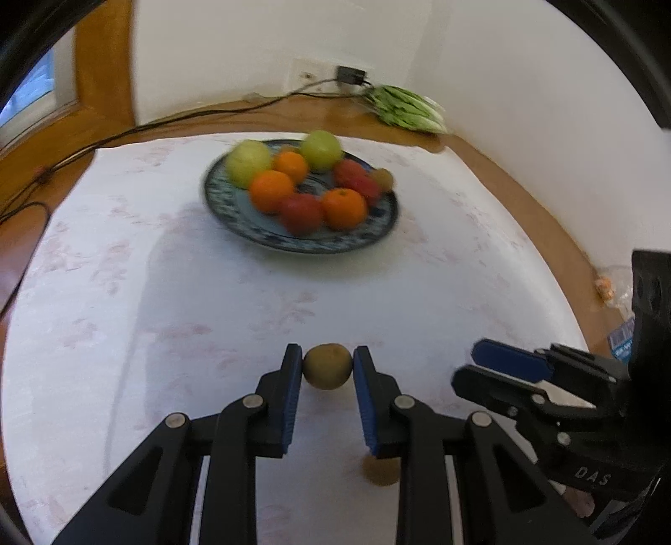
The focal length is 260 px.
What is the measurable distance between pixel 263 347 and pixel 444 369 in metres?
0.119

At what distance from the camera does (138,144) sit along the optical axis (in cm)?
24.9

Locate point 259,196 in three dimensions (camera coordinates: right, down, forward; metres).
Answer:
(-0.048, -0.065, 0.177)

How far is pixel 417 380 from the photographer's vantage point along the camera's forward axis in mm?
147

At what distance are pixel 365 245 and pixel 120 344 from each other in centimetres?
17.7

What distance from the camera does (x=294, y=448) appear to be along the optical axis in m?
0.112

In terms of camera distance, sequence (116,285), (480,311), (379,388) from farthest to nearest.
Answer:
(480,311) > (116,285) > (379,388)

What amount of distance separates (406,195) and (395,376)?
0.675 ft

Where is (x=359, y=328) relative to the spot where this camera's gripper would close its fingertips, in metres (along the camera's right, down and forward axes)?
(0.022, -0.007, 0.030)

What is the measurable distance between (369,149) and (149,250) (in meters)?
0.309

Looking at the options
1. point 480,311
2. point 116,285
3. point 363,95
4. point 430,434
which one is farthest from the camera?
point 363,95

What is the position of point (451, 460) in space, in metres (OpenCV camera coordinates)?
(0.077, 0.106, 0.115)

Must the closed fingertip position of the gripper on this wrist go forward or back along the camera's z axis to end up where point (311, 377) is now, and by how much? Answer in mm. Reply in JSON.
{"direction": "back", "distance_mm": 18}

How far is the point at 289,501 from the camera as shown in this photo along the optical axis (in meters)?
0.094

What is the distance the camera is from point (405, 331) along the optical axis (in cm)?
16.7

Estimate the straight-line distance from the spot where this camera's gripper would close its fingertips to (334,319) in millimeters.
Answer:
33

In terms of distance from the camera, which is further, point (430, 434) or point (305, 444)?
point (305, 444)

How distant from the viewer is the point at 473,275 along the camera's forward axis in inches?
8.50

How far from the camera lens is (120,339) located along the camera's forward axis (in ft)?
0.387

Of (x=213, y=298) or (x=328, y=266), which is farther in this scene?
(x=328, y=266)

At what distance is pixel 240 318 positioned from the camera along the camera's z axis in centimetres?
14.7

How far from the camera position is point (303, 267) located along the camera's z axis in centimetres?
17.9

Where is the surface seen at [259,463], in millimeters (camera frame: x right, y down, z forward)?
(-33, 89, 103)

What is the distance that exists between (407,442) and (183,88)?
0.541 m

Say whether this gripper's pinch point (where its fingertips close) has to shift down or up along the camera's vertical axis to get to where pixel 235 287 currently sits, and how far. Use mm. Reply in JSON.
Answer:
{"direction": "up", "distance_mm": 33}

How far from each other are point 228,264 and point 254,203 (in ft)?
0.167

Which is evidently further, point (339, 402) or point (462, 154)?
point (462, 154)
